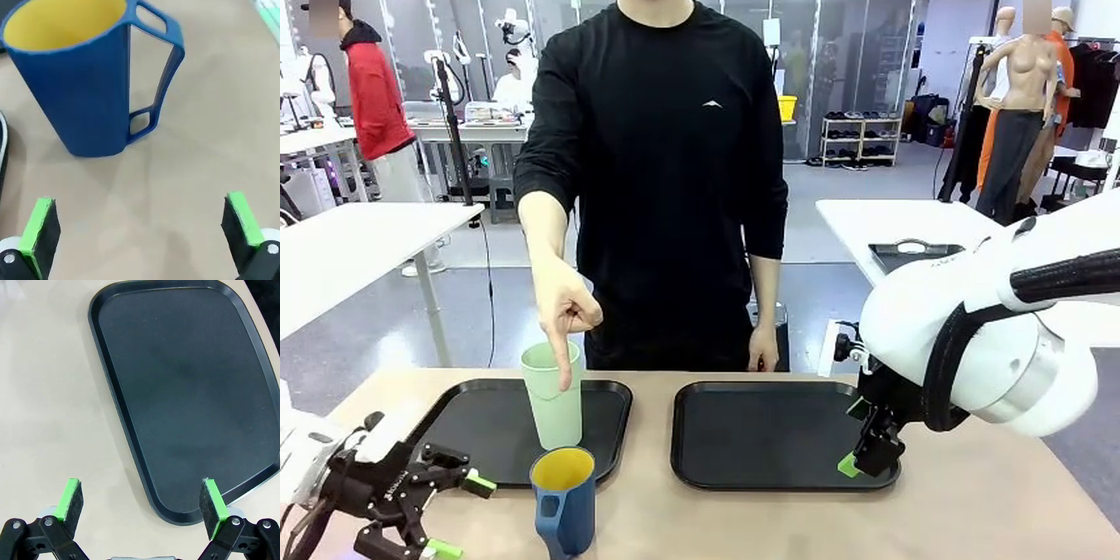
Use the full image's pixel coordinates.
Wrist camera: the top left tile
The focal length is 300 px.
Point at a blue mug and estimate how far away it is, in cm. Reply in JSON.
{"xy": [78, 81], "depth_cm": 16.1}
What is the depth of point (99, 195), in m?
0.22
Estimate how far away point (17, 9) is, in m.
0.18
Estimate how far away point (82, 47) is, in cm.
14.3
